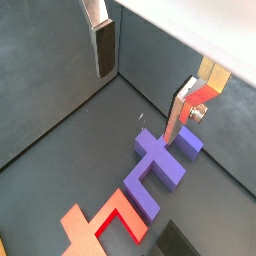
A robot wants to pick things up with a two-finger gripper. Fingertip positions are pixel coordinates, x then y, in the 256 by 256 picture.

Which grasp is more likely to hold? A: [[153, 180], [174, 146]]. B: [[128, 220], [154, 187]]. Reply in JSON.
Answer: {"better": "A", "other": "blocked"}

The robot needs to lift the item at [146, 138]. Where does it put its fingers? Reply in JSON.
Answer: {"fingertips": [[136, 159], [176, 196]]}

